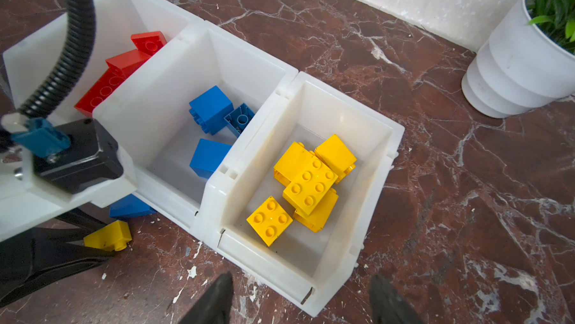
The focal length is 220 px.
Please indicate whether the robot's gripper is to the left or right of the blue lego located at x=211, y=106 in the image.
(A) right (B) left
A
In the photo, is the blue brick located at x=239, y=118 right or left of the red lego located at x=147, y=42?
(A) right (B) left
A
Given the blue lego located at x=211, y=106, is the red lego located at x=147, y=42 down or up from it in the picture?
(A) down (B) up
B
